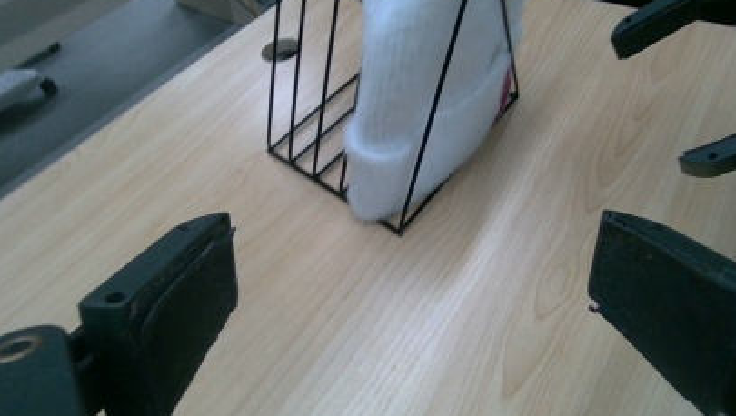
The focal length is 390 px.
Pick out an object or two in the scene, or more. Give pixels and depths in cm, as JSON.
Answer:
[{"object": "hat", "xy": [420, 104], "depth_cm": 24.8}]

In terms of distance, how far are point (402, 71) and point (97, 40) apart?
2012mm

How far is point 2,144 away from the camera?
1.366 meters

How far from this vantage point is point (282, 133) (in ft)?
1.272

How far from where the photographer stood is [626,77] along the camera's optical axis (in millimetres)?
378

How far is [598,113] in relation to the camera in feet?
1.168

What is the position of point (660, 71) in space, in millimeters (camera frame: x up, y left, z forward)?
(132, -284, 377)

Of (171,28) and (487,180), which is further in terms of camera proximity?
(171,28)

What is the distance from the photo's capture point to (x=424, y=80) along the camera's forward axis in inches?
9.37

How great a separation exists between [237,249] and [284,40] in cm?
29.3

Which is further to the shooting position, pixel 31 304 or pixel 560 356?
pixel 31 304

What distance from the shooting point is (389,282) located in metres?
0.285

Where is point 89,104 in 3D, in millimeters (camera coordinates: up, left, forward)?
(384, 1029, 1439)

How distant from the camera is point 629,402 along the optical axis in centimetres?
22.5

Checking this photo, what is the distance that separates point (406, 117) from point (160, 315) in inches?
8.18

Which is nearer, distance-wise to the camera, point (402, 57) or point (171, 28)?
point (402, 57)

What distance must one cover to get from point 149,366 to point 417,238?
252 mm

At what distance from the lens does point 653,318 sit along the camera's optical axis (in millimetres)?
76
